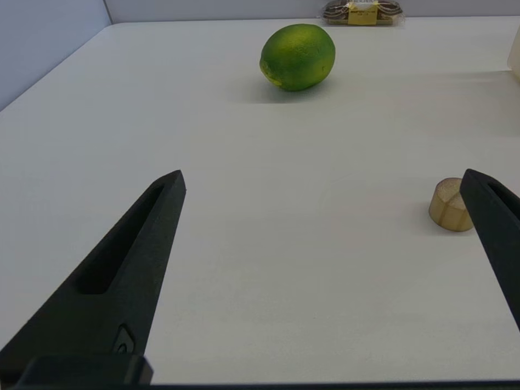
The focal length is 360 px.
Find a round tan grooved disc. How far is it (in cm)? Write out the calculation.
Location: (448, 205)
Opposite edges: (441, 180), (454, 231)
Apparent span = sqrt((454 - 441)^2 + (231 - 180)^2) = 53 px
Real span: about 3.5 cm
Distance from the camera = focal length * real span / apparent span = 360 * 3.5 / 53 = 23.8 cm
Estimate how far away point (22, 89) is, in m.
0.398
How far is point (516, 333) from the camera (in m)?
0.180
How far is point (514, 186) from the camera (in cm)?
26.5
